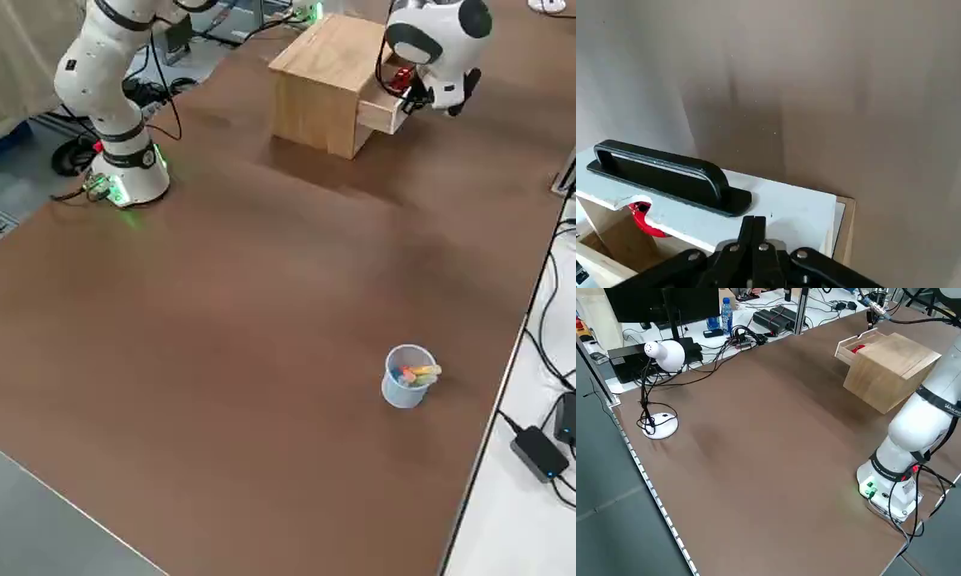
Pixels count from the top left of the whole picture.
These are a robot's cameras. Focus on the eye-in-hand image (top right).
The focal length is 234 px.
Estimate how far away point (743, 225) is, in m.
0.136
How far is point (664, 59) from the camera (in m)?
0.353
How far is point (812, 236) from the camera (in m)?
0.155
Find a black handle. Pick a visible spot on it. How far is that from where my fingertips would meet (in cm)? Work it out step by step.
Where the fingertips would meet: pixel (756, 226), depth ≈ 15.6 cm
Black handle: pixel (660, 174), depth ≈ 22.1 cm
Forward = object depth - fingertip depth = 22.1 - 15.6 = 6.5 cm
Right of the fingertips ≈ -9.5 cm
Down from the fingertips ≈ -2.7 cm
Distance = √(forward² + right² + down²) = √(6.5² + (-9.5)² + (-2.7)²) = 11.8 cm
